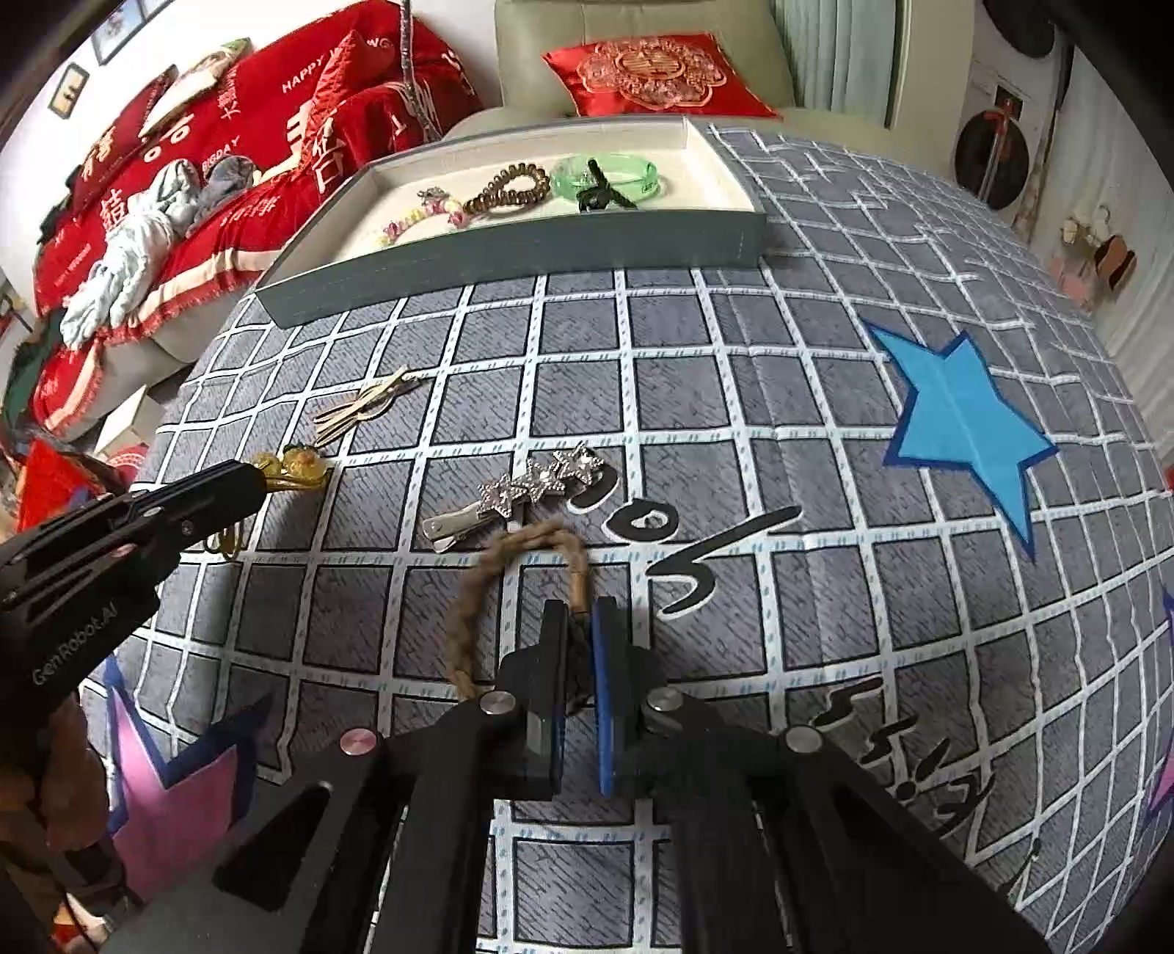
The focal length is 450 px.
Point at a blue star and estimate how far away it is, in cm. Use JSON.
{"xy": [955, 422], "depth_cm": 14.5}
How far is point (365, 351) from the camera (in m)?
0.20
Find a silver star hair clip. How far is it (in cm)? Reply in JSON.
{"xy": [580, 465], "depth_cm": 14.9}
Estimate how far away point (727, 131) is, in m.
0.32
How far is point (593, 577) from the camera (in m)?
0.14
